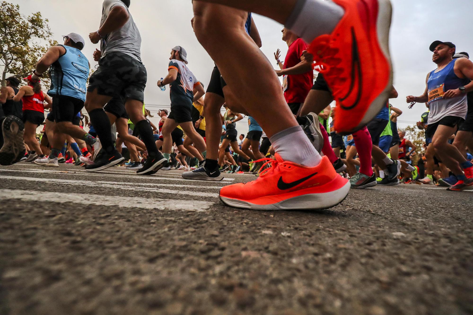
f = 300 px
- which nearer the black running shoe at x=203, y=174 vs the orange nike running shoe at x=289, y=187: The orange nike running shoe.
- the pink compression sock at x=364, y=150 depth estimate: 1.79 meters.
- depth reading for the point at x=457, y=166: 2.04 meters.
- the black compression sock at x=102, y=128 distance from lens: 1.81 meters.
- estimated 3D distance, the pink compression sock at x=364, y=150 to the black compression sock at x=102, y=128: 1.56 meters.
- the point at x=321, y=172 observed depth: 0.78 meters.
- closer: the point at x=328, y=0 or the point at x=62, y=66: The point at x=328, y=0.
